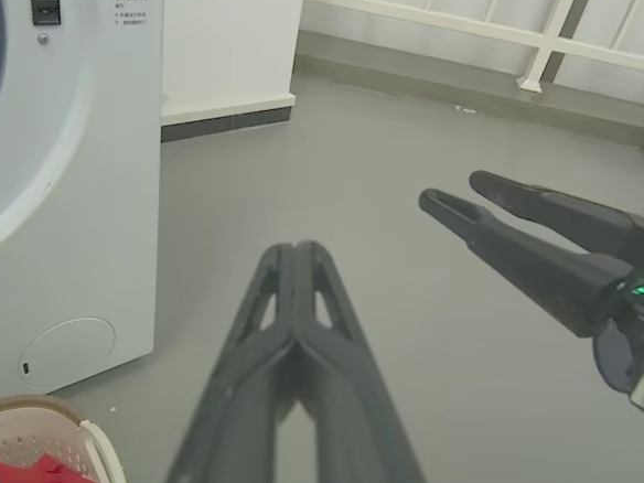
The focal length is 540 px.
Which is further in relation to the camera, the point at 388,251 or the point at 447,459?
the point at 388,251

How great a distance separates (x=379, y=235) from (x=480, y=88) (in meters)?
0.968

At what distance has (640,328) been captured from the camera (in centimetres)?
17.0

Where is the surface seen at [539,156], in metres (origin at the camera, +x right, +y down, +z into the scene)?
(0.641, -0.252, 1.591)

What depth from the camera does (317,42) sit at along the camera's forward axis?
1854 millimetres

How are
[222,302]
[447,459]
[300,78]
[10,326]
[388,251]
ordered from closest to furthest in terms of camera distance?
[10,326]
[447,459]
[222,302]
[388,251]
[300,78]

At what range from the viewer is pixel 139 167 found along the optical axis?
54.2cm

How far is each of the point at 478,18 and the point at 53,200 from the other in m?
1.719

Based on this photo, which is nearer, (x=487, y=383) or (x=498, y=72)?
(x=487, y=383)

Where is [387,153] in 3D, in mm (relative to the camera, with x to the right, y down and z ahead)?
(171, -230, 1412)

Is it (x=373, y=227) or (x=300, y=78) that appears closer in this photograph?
(x=373, y=227)

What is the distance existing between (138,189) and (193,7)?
70.7 centimetres

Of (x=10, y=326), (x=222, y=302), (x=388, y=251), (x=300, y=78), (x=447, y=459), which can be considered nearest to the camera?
(x=10, y=326)

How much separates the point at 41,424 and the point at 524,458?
60.9 cm

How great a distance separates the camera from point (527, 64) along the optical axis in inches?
74.50

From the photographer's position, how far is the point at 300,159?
4.294 feet

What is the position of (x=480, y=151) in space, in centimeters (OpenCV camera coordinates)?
(44.6, -25.4, 152.4)

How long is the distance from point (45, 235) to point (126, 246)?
0.093 meters

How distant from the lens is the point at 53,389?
0.651 metres

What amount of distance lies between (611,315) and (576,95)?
195.2 centimetres

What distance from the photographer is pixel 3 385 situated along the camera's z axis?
59.5 cm

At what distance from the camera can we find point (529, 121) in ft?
5.946

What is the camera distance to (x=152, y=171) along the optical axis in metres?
0.554
